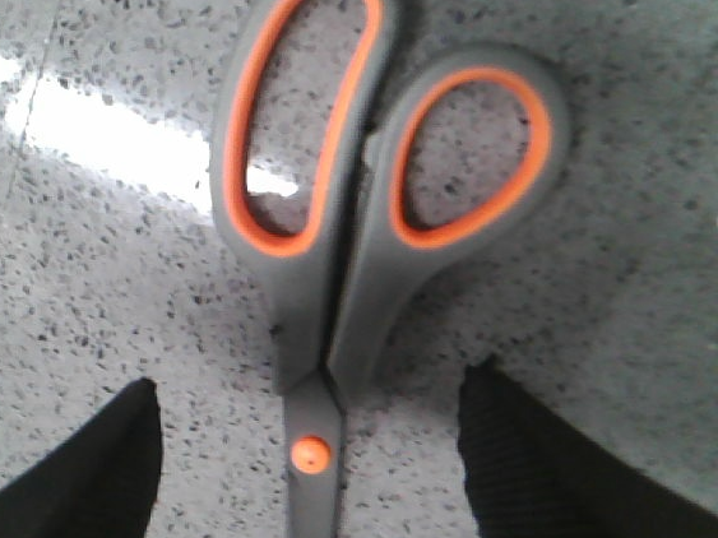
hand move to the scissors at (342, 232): right: 0.3 inches, up: 0.9 inches and forward: 1.7 inches
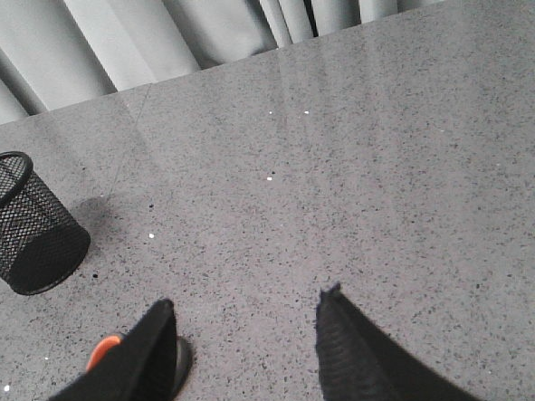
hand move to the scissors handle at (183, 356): left: 1.7 inches, down: 5.1 inches and forward: 5.8 inches
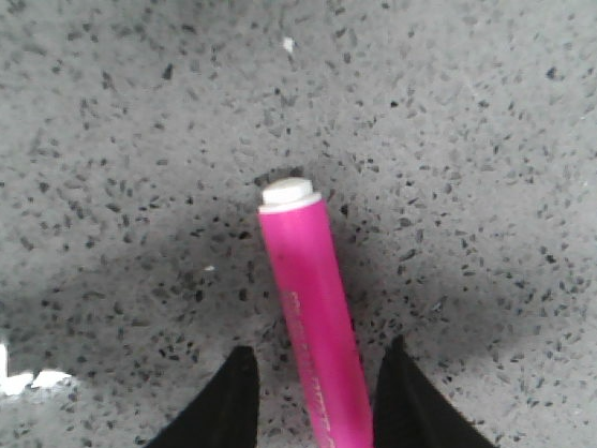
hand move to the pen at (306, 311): left: 0.1 inches, up: 0.5 inches and forward: 0.5 inches
